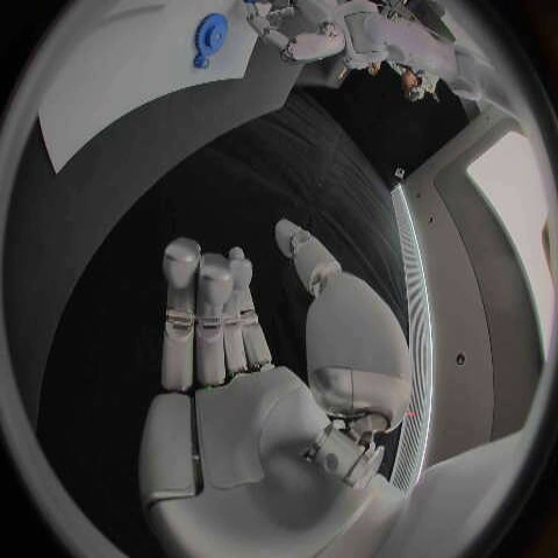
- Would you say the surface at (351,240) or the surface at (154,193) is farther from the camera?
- the surface at (351,240)
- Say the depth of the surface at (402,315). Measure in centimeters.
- 132 cm
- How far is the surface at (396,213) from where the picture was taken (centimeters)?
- 224 cm
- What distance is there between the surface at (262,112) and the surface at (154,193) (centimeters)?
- 51 cm
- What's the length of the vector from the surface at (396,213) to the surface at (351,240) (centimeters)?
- 211 cm
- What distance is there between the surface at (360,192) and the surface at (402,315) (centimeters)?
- 119 cm
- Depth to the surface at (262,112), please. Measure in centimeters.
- 49 cm
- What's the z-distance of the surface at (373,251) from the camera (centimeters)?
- 129 cm
